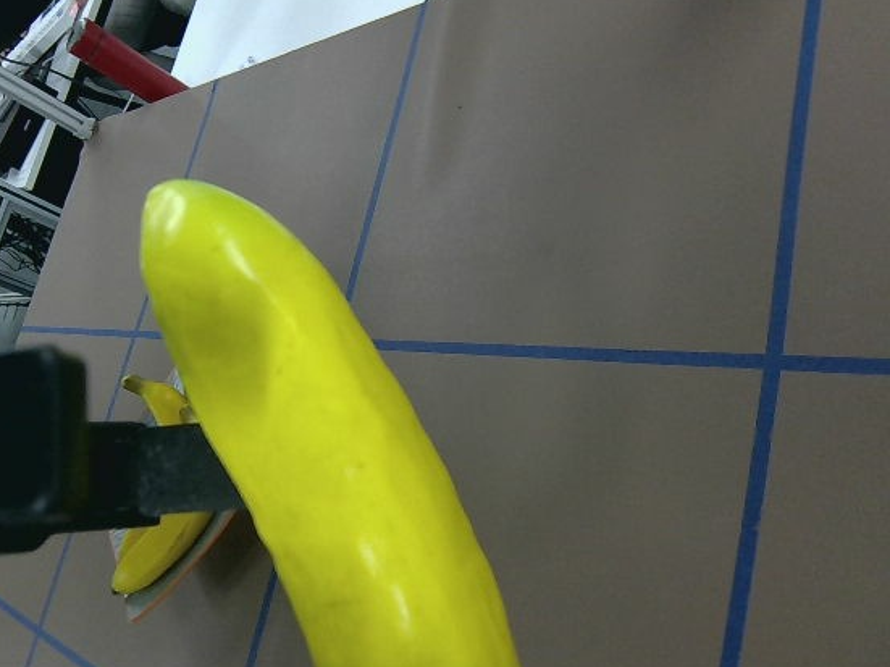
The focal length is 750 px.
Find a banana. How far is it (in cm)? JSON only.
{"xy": [320, 441], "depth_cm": 14.0}
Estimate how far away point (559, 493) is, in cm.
54.3
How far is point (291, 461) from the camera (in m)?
0.141
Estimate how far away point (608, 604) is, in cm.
49.4
